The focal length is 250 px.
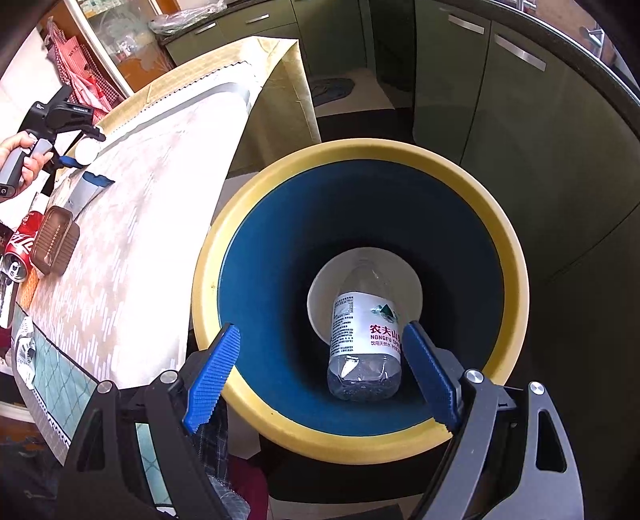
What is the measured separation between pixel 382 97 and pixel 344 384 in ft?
5.15

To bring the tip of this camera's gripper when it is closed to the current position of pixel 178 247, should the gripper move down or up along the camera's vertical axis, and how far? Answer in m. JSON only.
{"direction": "up", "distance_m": 0.047}

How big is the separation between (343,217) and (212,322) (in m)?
0.16

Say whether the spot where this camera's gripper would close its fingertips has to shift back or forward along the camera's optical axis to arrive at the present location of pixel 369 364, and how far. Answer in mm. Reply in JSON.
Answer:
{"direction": "forward", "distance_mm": 50}

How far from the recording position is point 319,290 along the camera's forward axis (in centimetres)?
29.0

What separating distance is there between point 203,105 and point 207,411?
258mm

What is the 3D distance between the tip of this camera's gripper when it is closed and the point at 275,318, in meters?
0.12

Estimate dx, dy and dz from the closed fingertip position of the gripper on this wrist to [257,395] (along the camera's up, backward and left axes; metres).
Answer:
(-0.045, -0.006, 0.038)

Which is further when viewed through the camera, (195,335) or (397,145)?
(397,145)

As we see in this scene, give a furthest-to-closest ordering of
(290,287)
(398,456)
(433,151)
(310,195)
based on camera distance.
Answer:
1. (433,151)
2. (290,287)
3. (310,195)
4. (398,456)

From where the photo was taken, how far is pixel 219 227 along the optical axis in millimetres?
176

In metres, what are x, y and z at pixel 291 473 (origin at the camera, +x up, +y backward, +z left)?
(-0.587, -0.500, 0.071)

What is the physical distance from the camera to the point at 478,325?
0.484 ft

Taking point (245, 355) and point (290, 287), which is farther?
point (290, 287)

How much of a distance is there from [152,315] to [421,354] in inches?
5.65

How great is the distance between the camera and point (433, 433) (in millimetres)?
98

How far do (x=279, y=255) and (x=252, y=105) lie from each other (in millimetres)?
178

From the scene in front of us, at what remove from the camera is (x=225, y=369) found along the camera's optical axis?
0.315ft

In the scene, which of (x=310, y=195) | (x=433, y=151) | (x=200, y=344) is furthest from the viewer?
(x=433, y=151)

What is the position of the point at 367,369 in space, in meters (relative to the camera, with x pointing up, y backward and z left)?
(-0.083, -0.178, -0.040)

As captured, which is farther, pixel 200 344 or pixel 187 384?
pixel 200 344

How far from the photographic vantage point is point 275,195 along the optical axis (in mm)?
200

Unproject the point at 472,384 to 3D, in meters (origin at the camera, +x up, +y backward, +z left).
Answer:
(-0.039, -0.062, -0.051)

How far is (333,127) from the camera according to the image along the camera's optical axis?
46.12 inches

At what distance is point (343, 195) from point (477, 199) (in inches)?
4.75

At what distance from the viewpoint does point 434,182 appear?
175 mm

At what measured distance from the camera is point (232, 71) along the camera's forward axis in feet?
0.69
